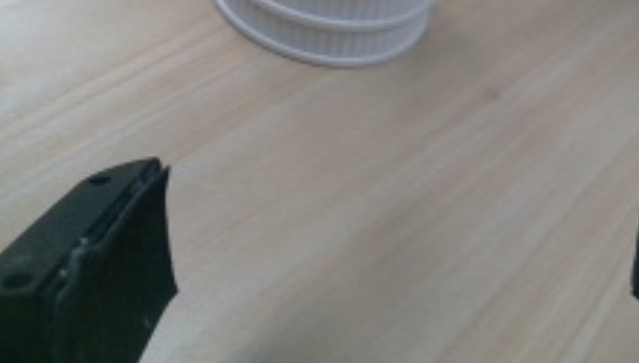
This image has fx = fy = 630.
The z-distance from the camera to the spot at column 233, row 85 is 18.9cm.
Relative to the camera, the spot at column 379, row 291 sits at a depth of 15.7cm.
Of the two, the spot at column 623, row 24 and the spot at column 39, row 158, the one nearest the camera is the spot at column 39, row 158.
Going straight from the spot at column 379, row 291 to the spot at column 233, row 85 covers 7.6cm.
Looking at the spot at column 495, row 303 and the spot at column 367, row 45, what sits nearer the lens is the spot at column 495, row 303.
The range from the camera to the spot at column 344, row 323 is 15.0cm.
